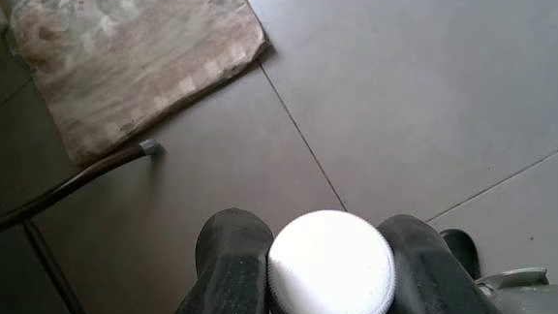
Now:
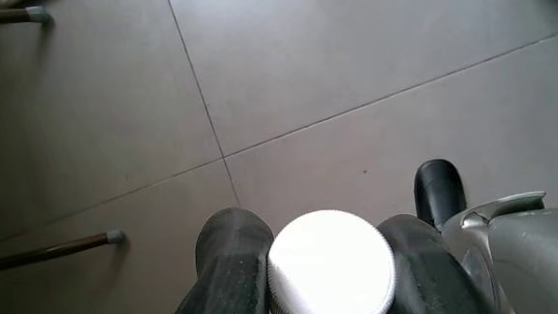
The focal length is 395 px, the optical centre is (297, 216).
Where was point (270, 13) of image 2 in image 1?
[400, 101]
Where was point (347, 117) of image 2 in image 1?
[501, 189]
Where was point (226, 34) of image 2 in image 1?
[355, 129]
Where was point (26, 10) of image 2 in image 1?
[142, 146]
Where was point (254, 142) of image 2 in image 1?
hidden
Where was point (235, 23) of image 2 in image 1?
[363, 117]
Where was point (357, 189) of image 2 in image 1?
[525, 258]
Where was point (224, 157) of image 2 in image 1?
hidden
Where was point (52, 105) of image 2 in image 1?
[169, 230]
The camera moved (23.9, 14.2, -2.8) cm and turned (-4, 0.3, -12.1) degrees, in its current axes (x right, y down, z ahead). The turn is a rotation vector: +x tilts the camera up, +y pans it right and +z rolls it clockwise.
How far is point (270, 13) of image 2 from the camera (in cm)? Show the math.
Same point in image 1: (400, 101)
Lens distortion: small
Without the rotation = (400, 101) rotated by (4, -0.3, 12.1) degrees = (425, 96)
Disparity in x = 425 − 270 = 155 px
Pixels from centre = 425 − 297 = 128 px
Depth = (focal length × move right − pixels from centre × move ahead) ÷ disparity = (395 × 23.9 − 128 × (-2.8)) ÷ 155 = (9440.5 − (-358.4)) ÷ 155 = 9798.9 ÷ 155 = 63.2 cm
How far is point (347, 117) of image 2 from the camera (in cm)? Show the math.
Same point in image 1: (501, 189)
Lens distortion: small
Without the rotation = (501, 189) rotated by (4, -0.3, 12.1) degrees = (503, 205)
Disparity in x = 503 − 347 = 156 px
Pixels from centre = 503 − 297 = 206 px
Depth = (focal length × move right − pixels from centre × move ahead) ÷ disparity = (395 × 23.9 − 206 × (-2.8)) ÷ 156 = (9440.5 − (-576.8)) ÷ 156 = 10017.3 ÷ 156 = 64.2 cm
